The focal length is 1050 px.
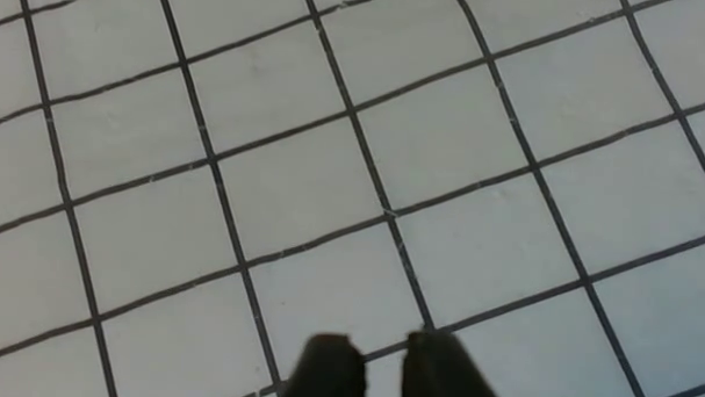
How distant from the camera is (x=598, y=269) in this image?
12.06 inches

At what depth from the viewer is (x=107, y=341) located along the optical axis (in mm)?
315

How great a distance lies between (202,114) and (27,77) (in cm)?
6.3

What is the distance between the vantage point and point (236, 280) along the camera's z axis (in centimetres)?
31.7

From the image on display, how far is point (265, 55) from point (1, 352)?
0.123 meters

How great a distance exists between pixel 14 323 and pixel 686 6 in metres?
0.232

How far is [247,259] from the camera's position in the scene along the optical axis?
0.319 meters

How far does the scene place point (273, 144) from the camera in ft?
1.091

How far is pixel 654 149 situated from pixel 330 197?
0.100 m

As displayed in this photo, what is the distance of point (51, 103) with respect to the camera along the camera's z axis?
1.136ft

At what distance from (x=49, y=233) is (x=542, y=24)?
17.1cm

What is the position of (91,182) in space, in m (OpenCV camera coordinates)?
(-0.083, -0.005, 0.334)

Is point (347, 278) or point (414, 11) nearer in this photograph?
point (347, 278)

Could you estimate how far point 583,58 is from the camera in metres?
0.331

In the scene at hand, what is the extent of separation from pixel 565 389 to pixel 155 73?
6.48 inches

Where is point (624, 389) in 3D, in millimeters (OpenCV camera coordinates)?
(75, 53, 294)

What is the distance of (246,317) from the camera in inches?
12.31

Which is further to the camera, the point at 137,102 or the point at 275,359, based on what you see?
the point at 137,102

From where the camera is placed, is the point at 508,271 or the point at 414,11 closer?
the point at 508,271

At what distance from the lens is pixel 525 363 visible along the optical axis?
29.9 centimetres

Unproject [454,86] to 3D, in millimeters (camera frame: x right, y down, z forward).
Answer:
(33, -36, 332)
